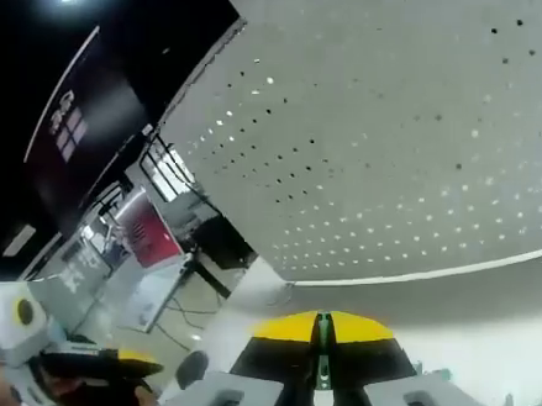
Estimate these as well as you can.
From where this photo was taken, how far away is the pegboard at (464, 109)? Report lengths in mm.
About 161 millimetres.
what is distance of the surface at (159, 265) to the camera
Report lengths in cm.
79.6 centimetres or so.
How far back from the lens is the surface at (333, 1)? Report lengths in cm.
Around 16.5 centimetres.
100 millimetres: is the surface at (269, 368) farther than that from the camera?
Nope
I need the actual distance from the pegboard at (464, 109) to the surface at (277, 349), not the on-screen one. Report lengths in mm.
It's about 217 millimetres.
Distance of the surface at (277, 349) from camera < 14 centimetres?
Yep
